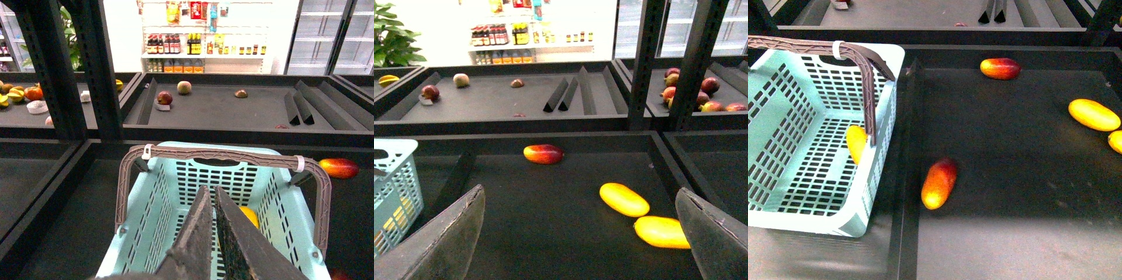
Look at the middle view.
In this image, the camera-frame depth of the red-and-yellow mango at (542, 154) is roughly 74.4cm.
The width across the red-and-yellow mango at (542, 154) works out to 6.5cm.
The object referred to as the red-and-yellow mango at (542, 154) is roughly 13.0cm long.
